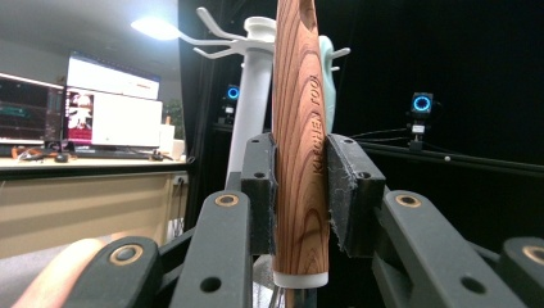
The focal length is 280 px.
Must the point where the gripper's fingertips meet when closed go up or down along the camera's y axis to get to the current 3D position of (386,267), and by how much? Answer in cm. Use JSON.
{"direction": "down", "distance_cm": 2.8}

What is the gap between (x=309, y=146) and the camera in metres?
0.101

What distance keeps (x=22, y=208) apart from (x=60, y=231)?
0.217 m

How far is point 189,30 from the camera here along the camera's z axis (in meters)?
1.408

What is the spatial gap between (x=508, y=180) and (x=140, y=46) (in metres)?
4.614

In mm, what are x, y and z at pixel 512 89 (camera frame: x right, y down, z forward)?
(864, -234, 991)

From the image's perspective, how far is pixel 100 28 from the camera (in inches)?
150.13

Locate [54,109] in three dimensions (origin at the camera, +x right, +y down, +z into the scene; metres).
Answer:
(-1.235, -0.255, 1.570)

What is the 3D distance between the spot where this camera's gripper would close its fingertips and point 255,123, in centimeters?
8.5

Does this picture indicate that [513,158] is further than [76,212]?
No

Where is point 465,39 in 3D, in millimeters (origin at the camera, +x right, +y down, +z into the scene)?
(730, -436, 1043)

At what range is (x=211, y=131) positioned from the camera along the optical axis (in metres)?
1.517

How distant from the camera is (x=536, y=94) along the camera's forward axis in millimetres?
962

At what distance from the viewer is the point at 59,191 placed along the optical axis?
1.327 meters

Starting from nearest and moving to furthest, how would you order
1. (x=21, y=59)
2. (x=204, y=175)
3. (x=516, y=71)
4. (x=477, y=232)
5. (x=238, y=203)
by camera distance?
(x=238, y=203)
(x=516, y=71)
(x=477, y=232)
(x=204, y=175)
(x=21, y=59)

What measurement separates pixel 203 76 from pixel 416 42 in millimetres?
1015

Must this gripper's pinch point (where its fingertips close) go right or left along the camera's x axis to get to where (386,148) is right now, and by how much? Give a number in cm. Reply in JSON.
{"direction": "right", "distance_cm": 45.1}

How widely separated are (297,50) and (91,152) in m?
1.966

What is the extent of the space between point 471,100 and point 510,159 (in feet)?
0.830

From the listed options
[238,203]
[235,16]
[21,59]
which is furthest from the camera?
[21,59]

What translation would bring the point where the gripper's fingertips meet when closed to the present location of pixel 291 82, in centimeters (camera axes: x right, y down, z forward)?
(-0.2, -3.1, 0.0)

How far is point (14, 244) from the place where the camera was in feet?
3.982

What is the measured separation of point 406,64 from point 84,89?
176.1 cm

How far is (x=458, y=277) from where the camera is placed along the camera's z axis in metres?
0.051

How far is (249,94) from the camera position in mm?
188

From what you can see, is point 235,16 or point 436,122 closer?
point 436,122

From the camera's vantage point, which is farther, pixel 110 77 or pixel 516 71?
pixel 110 77
